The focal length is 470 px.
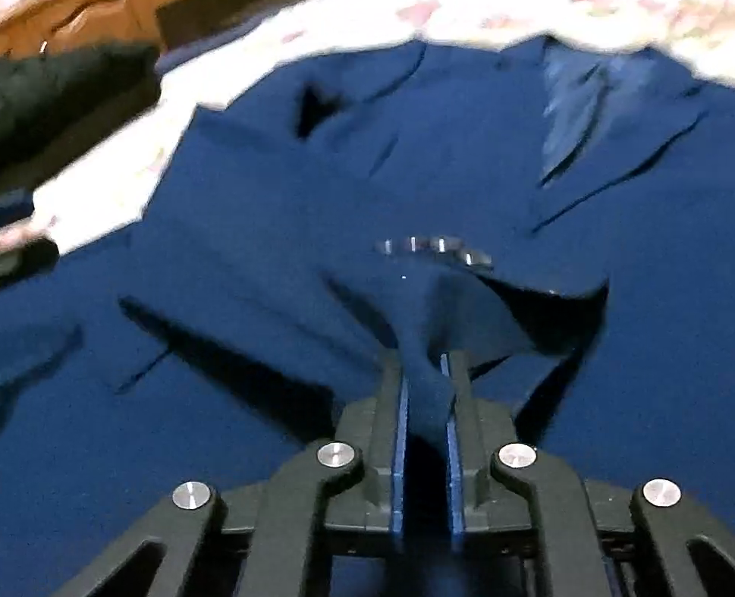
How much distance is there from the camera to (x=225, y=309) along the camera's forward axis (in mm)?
173

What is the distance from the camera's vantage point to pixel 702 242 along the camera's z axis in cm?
18.3

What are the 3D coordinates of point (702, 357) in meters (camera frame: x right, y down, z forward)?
(0.124, 0.027, 0.147)

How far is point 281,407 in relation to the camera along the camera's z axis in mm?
171

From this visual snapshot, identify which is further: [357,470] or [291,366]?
[291,366]

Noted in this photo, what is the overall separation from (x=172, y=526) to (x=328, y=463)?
2.9 centimetres

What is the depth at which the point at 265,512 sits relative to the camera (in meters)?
0.07

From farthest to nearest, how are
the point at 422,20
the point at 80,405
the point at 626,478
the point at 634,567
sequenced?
the point at 422,20 > the point at 80,405 > the point at 626,478 > the point at 634,567

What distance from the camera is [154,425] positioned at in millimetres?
171

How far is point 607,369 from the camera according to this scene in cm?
15.6

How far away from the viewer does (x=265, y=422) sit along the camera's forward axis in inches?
6.62

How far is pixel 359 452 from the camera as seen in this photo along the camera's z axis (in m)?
0.08

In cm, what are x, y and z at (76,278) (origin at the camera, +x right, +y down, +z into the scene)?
(-15.8, -0.5, 22.5)

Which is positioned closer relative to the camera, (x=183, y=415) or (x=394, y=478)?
(x=394, y=478)

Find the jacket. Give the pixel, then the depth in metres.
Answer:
(692, 299), 0.165 metres

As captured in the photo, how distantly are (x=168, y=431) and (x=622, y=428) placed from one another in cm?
16.3

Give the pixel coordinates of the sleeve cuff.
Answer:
(428, 329)

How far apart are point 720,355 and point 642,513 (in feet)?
0.41
